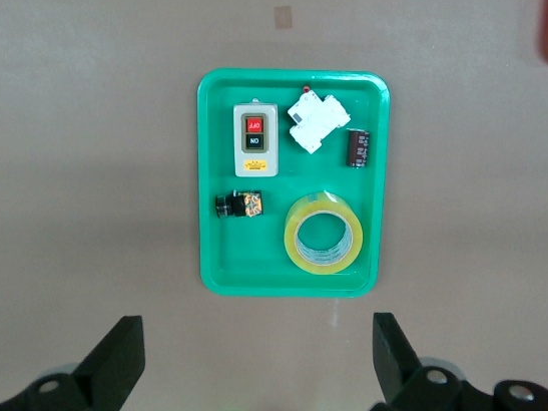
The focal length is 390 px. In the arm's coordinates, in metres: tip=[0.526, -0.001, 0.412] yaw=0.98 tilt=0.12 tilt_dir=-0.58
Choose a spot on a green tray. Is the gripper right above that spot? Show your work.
Green tray: pixel (244, 258)
Spot straight below the gripper: (276, 163)
Error right in the picture ≈ -0.054 m
Error up in the picture ≈ -0.157 m
Picture right, in the arm's axes = (cos(yaw), sin(yaw)) = (cos(0.98), sin(0.98)) = (0.557, 0.830)
Picture up, in the arm's axes = (-sin(yaw), cos(yaw)) = (-0.830, 0.557)
Move = error right × picture right + error up × picture up = -0.054 × (0.557, 0.830) + (-0.157) × (-0.830, 0.557) = (0.100, -0.132) m
Goal = tip + move = (0.526, -0.001) + (0.100, -0.132) = (0.626, -0.133) m
Distance to move = √(0.100² + (-0.132)²) = 0.166 m
Lined up (within 0.02 m)? 0.166 ≥ 0.02, so no
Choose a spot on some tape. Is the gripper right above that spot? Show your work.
Tape: pixel (316, 261)
Spot straight below the gripper: (276, 163)
Error right in the picture ≈ 0.053 m
Error up in the picture ≈ -0.146 m
Picture right, in the arm's axes = (cos(yaw), sin(yaw)) = (cos(0.98), sin(0.98)) = (0.557, 0.830)
Picture up, in the arm's axes = (-sin(yaw), cos(yaw)) = (-0.830, 0.557)
Move = error right × picture right + error up × picture up = 0.053 × (0.557, 0.830) + (-0.146) × (-0.830, 0.557) = (0.151, -0.037) m
Goal = tip + move = (0.526, -0.001) + (0.151, -0.037) = (0.677, -0.038) m
Distance to move = √(0.151² + (-0.037)²) = 0.155 m
Lined up (within 0.02 m)? 0.155 ≥ 0.02, so no
